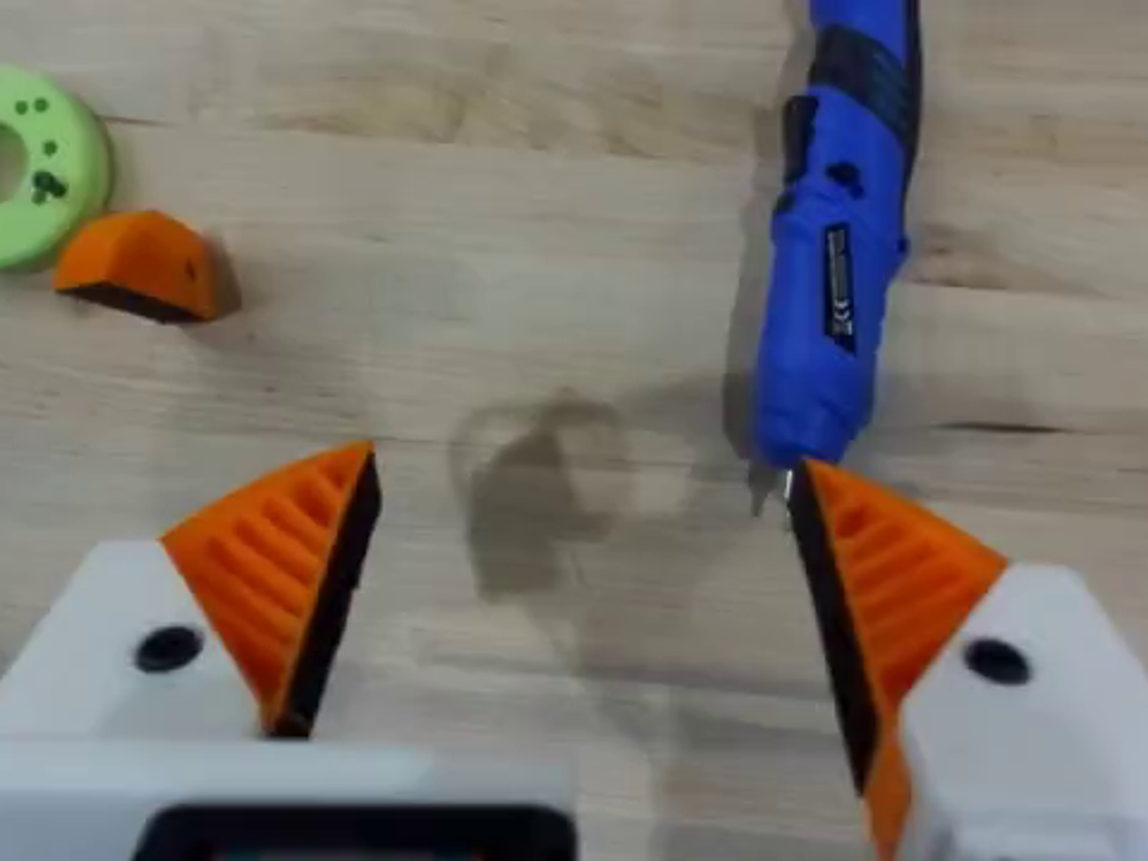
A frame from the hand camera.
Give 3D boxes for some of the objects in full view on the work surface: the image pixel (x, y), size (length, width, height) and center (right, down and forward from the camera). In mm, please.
1. orange plastic wedge: [154, 266]; [37, 27, 88]; [-166, -63, 342] mm

